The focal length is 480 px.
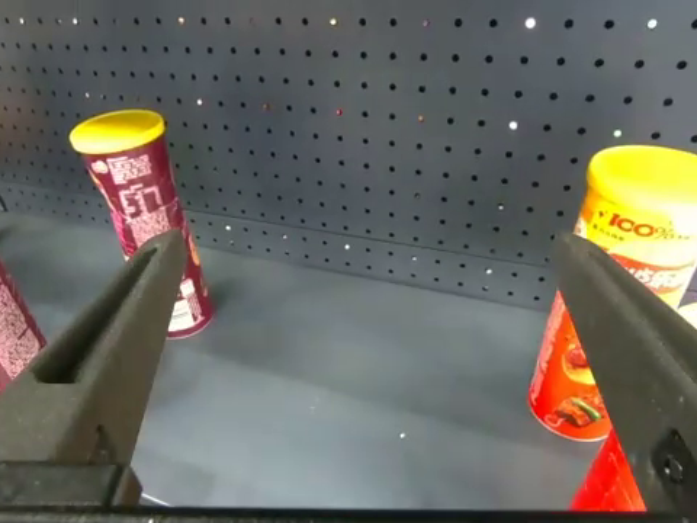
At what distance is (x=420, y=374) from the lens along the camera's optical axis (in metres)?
0.40

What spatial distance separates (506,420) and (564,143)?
215 millimetres

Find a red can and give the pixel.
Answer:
[636,276]

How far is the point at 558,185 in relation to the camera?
0.39 meters

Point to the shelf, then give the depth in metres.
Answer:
(360,381), 0.397 metres

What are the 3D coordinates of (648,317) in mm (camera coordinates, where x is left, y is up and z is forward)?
(-57, -11, 94)

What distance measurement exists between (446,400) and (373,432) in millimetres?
65

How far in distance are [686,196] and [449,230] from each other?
0.23m

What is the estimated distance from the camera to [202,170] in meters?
0.51

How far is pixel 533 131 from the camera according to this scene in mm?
372

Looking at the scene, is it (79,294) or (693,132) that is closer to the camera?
(693,132)

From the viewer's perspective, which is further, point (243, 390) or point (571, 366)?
point (243, 390)

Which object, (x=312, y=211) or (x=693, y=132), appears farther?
(x=312, y=211)

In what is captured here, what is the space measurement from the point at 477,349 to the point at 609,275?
0.33m

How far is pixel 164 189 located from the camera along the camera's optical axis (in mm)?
370

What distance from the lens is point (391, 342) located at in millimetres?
432

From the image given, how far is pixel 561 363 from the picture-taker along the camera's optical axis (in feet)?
1.03

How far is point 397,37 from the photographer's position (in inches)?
14.38

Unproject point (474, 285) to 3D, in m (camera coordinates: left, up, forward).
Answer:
(-0.121, -0.024, 0.471)
